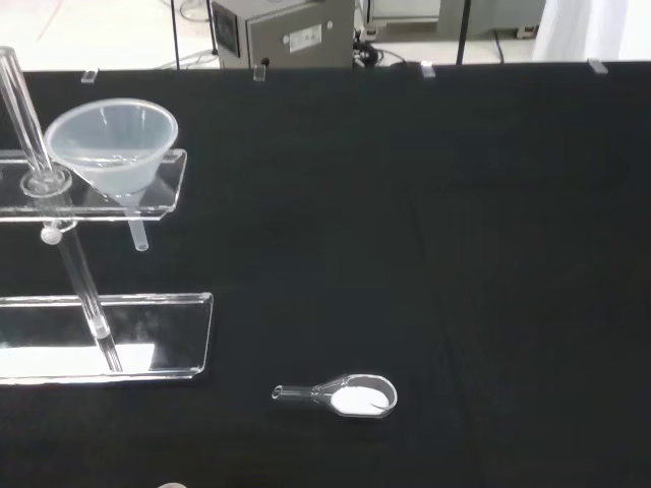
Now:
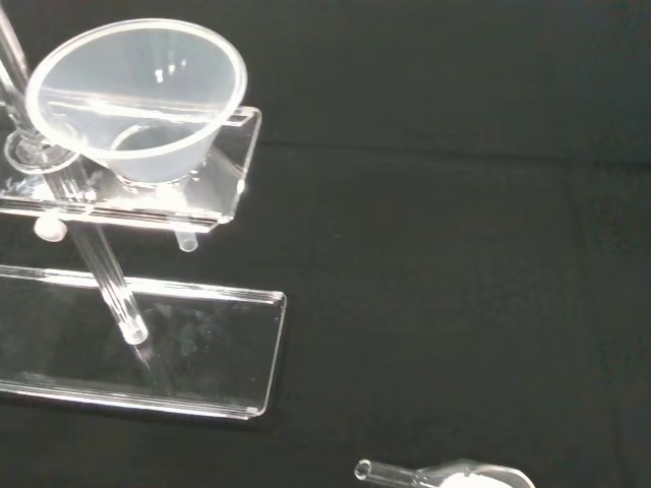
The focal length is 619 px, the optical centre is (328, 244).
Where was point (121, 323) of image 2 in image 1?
[90, 321]
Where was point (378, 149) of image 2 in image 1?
[275, 192]
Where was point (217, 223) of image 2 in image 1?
[162, 214]
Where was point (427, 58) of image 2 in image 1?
[307, 127]
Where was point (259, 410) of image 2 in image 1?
[200, 368]
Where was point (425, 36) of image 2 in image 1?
[305, 112]
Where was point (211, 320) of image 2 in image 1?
[157, 317]
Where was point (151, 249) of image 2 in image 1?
[104, 275]
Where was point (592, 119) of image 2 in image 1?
[428, 160]
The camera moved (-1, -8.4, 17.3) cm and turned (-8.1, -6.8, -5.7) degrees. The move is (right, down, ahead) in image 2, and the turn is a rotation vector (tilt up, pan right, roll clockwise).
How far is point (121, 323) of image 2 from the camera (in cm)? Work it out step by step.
Same point in image 1: (90, 321)
Lens distortion: small
With the camera's turn undone = (90, 321) rotated by (8.1, 6.8, 5.7) degrees = (170, 213)
Shift in y = 213 - 323 = -110 px
Pixels from centre = 213 - 244 = -31 px
Depth = (focal length · move down - pixels from centre · move ahead) / shift = (619 · (-8.4) - (-31) · 17.3) / (-110) = (-5199.6 - (-536.3)) / (-110) = -4663.3 / (-110) = 42.4 cm
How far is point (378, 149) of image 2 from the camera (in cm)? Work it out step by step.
Same point in image 1: (275, 192)
Lens distortion: small
With the camera's turn undone = (275, 192) rotated by (8.1, 6.8, 5.7) degrees = (358, 101)
Shift in y = 101 - 149 = -48 px
Pixels from centre = 101 - 244 = -143 px
Depth = (focal length · move down - pixels from centre · move ahead) / shift = (619 · (-8.4) - (-143) · 17.3) / (-48) = (-5199.6 - (-2473.9)) / (-48) = -2725.7 / (-48) = 56.8 cm
